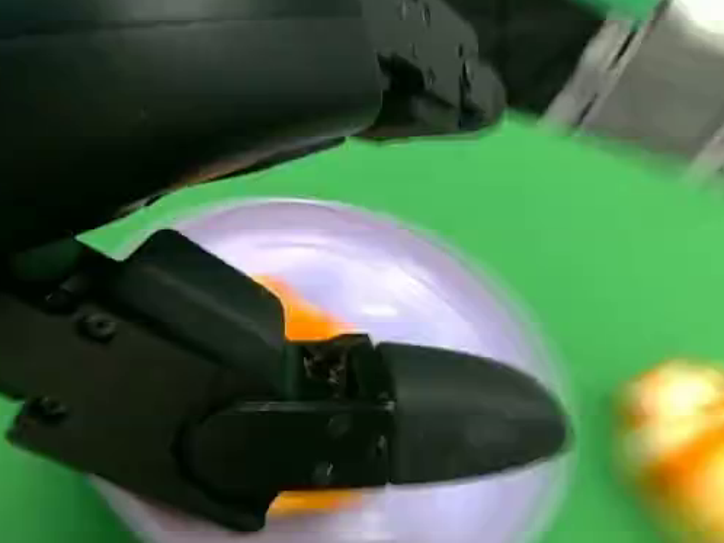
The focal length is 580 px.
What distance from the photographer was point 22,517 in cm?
19.1

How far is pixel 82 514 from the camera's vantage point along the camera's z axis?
0.197 metres

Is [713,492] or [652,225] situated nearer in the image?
[713,492]

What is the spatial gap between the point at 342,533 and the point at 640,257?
0.345 m

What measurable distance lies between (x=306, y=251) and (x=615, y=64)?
852mm

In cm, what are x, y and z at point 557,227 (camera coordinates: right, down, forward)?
(15.1, -3.4, 43.5)

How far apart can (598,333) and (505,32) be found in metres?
0.691

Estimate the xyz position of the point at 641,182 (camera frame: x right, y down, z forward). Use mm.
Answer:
(276, -89, 550)

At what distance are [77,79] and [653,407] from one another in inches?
11.84

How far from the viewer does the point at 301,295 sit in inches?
11.24

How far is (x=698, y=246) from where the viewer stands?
490mm

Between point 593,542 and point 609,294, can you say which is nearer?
point 593,542

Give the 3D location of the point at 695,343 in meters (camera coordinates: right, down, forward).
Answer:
(0.231, 0.050, 0.381)

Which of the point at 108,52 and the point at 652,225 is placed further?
the point at 652,225

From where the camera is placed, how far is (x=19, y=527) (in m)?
0.189

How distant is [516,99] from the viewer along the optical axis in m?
0.975

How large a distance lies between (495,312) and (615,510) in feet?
0.364

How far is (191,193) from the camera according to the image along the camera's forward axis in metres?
0.335

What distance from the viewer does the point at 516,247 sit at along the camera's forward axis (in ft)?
1.304

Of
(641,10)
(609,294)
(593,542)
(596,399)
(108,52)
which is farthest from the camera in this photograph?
(641,10)

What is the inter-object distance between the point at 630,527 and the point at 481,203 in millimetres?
242

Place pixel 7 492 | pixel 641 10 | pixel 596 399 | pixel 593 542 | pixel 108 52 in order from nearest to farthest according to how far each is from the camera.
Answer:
pixel 108 52 < pixel 7 492 < pixel 593 542 < pixel 596 399 < pixel 641 10

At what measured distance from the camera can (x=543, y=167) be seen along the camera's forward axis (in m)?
0.503
